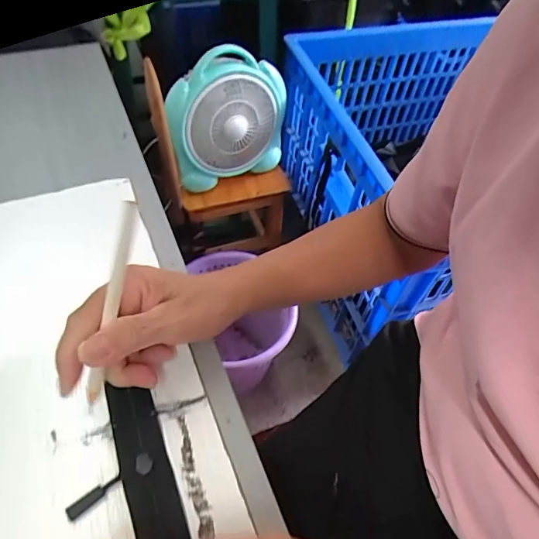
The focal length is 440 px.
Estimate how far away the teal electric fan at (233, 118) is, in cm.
82.9
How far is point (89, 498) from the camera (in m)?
0.28
